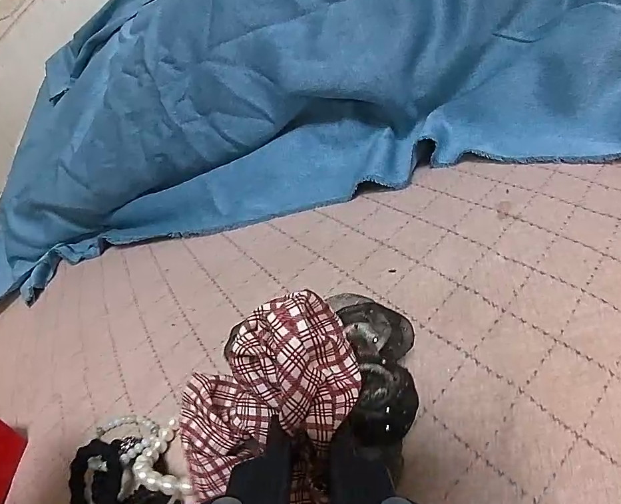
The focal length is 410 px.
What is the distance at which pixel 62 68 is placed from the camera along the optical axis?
2.198 ft

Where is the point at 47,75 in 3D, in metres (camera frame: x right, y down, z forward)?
(-0.536, -0.398, 0.671)

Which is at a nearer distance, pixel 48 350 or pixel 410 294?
pixel 410 294

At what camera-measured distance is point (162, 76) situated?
0.381 metres

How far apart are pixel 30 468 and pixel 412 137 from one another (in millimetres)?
433

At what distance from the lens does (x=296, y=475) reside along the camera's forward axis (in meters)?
0.108

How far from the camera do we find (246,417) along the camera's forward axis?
12.6 centimetres

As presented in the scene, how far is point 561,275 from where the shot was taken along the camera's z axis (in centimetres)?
19.4

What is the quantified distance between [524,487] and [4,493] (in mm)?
361

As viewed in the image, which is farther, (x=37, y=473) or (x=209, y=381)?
(x=37, y=473)

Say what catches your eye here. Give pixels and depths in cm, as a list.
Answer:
- red plaid scrunchie (290, 374): 12.2 cm
- pink mattress (610, 360): 14.5 cm
- blue blanket (343, 41): 32.7 cm

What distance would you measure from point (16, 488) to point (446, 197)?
1.338ft

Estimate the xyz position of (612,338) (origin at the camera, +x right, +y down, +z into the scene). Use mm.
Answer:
(145, 34, 153)

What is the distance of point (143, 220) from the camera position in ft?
1.549

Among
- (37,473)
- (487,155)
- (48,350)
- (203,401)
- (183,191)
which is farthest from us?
(183,191)

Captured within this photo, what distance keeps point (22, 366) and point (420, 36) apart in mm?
520

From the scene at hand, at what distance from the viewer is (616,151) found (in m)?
0.251

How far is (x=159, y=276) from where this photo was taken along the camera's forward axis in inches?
14.59
